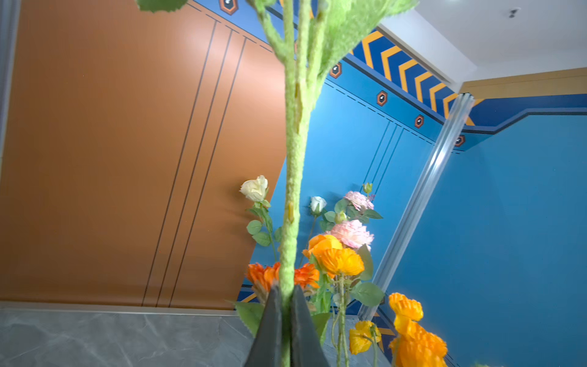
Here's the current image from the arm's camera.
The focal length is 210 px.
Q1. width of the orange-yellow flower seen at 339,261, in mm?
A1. The real-world width of the orange-yellow flower seen at 339,261 is close to 37 millimetres.

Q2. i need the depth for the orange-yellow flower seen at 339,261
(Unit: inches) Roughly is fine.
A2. The z-distance from the camera to the orange-yellow flower seen at 339,261 is 11 inches.

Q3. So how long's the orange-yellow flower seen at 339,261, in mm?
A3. The physical length of the orange-yellow flower seen at 339,261 comes to roughly 62 millimetres.

